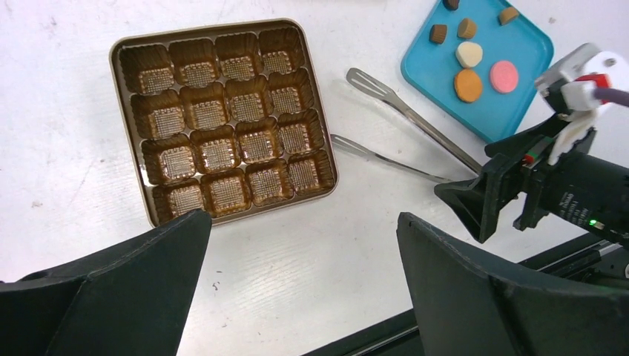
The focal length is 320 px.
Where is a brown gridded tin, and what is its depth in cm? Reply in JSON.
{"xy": [219, 96], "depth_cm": 34.3}
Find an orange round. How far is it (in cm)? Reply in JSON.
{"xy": [468, 83], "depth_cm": 41.9}
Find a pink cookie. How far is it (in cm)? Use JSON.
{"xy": [503, 73], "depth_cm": 43.5}
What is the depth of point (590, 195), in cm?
24.4
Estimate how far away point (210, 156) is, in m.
0.345
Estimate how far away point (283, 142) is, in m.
0.363
